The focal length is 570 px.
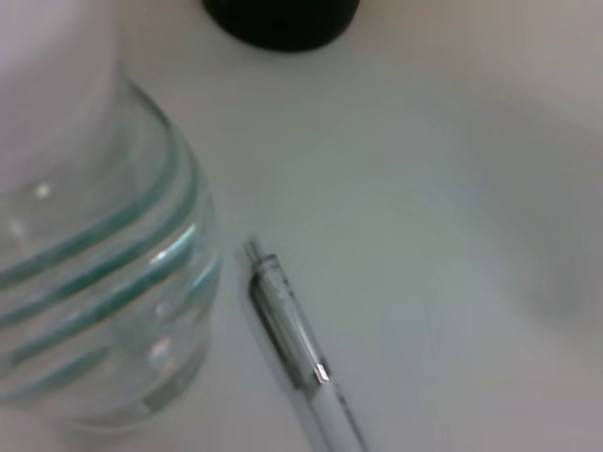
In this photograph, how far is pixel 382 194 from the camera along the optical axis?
0.25 metres

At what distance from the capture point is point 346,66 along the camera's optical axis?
28.1 centimetres

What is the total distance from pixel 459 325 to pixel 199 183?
4.80 inches

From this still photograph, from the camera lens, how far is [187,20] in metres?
0.28

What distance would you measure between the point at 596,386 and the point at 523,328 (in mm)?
36

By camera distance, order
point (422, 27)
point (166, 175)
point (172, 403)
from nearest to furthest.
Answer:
point (172, 403) < point (166, 175) < point (422, 27)

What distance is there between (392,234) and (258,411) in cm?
9.3

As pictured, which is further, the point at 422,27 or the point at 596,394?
the point at 422,27

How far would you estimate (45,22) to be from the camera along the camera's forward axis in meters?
0.24

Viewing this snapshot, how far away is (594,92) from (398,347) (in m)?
0.18

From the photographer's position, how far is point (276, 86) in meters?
0.27

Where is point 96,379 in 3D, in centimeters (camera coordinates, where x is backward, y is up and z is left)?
(-20.1, -5.3, 6.9)

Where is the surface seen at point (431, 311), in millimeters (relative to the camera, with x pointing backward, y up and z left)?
(-235, -34, -56)

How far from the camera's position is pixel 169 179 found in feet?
0.78

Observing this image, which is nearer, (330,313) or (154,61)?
(330,313)

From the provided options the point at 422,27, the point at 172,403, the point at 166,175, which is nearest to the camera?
the point at 172,403

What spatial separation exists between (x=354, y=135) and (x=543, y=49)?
0.12 m

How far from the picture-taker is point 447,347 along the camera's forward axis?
23.0 centimetres

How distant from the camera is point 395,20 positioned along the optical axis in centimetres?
29.9

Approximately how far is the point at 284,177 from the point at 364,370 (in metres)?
0.09

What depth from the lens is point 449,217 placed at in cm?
25.5

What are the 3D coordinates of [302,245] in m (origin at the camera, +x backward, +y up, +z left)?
(-0.238, -0.007, -0.003)

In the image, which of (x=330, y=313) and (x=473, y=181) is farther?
(x=473, y=181)
